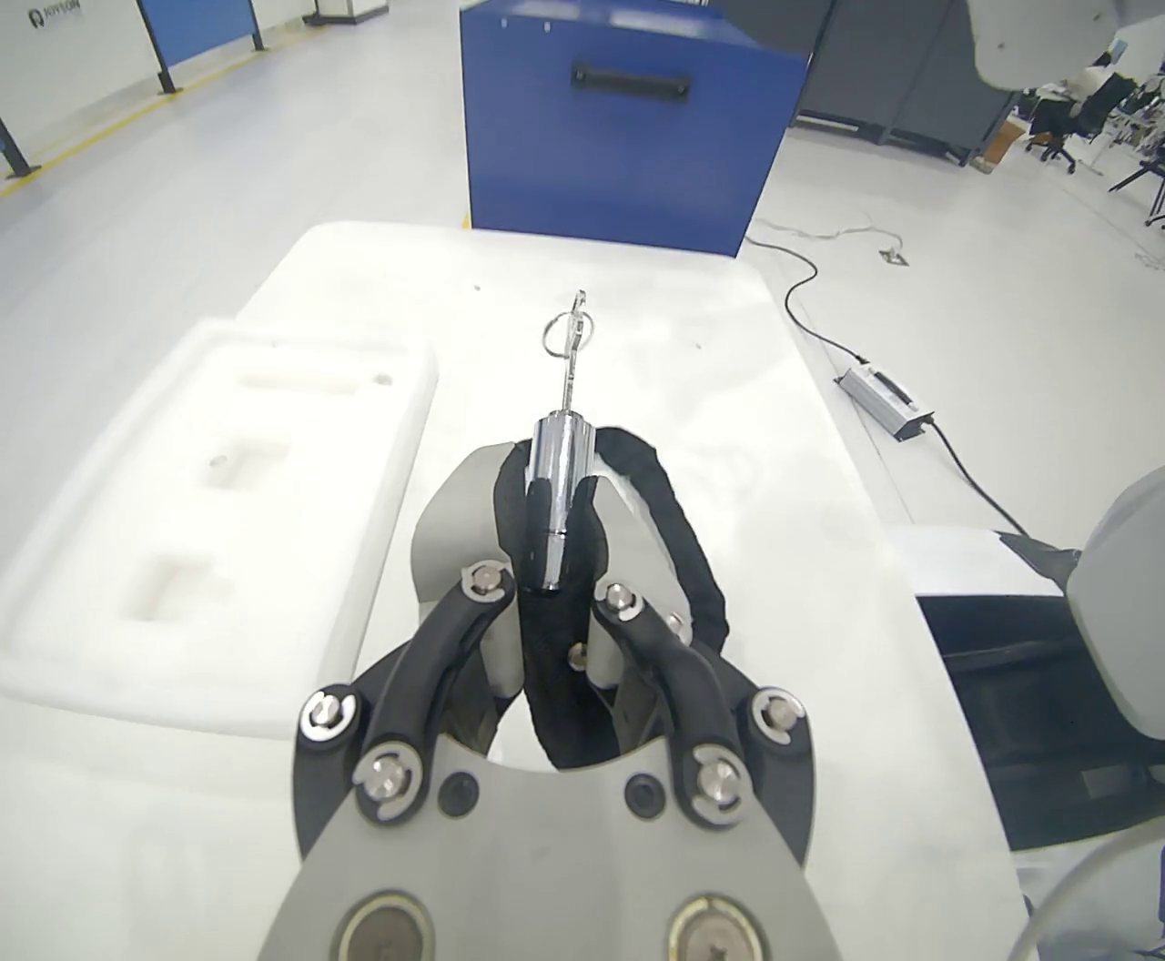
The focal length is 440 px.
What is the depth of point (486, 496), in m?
0.109
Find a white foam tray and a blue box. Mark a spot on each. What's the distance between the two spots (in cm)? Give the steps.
White foam tray: at (200, 575), depth ≈ 24.4 cm
Blue box: at (633, 121), depth ≈ 52.0 cm
Gap across the image ≈ 58.8 cm
Depth gap = 52.0 - 24.4 = 27.6 cm
Distance = sqrt(gap across the image^2 + depth gap^2) = sqrt(58.8^2 + 27.6^2) = 65.0 cm
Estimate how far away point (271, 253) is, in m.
1.578
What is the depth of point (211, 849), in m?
0.191
